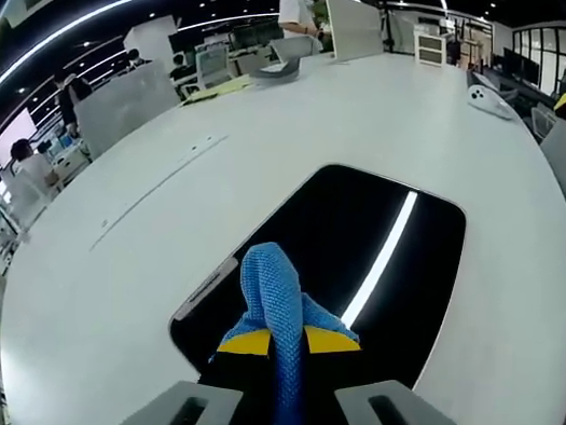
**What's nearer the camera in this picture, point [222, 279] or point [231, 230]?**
point [222, 279]

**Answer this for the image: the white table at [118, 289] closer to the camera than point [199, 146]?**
yes

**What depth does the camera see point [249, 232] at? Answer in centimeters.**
19.9

